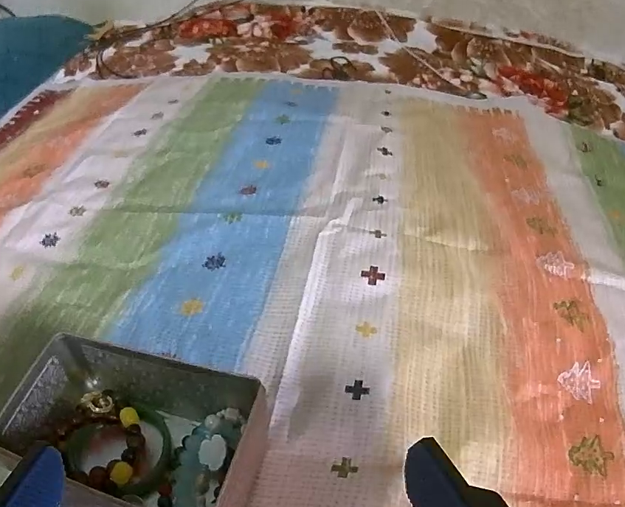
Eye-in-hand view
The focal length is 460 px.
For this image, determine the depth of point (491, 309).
The depth is 0.361 meters.

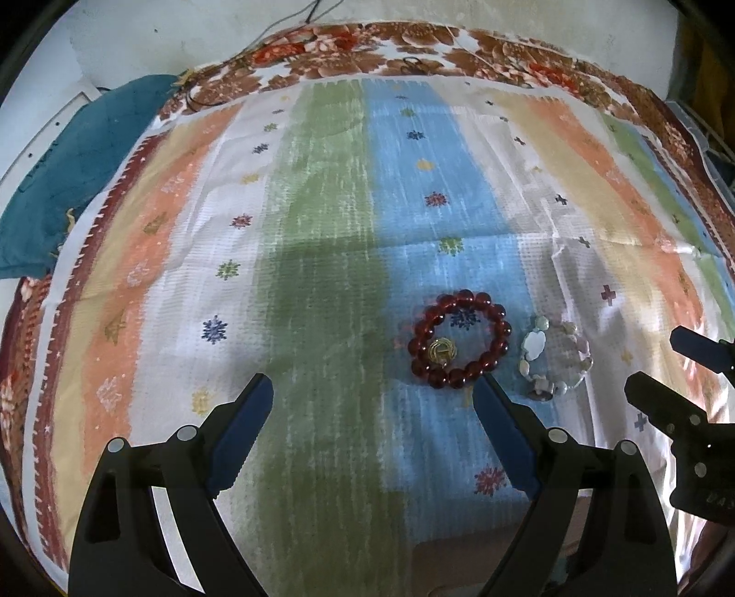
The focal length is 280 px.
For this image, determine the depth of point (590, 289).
The depth is 0.189 meters.

